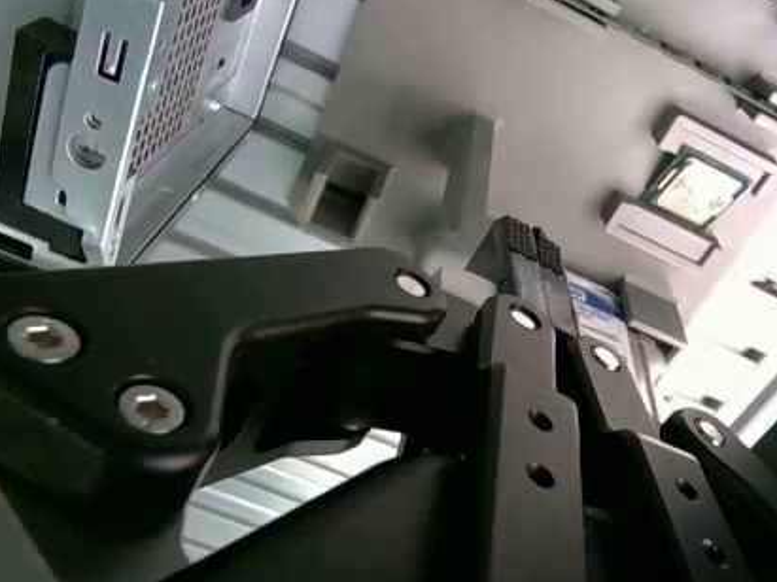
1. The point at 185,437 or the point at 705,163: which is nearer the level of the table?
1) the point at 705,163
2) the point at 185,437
1) the point at 705,163
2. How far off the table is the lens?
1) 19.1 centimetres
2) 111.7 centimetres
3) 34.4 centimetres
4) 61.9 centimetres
3) 34.4 centimetres
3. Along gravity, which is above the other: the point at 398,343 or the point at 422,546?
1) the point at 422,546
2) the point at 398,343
1) the point at 422,546
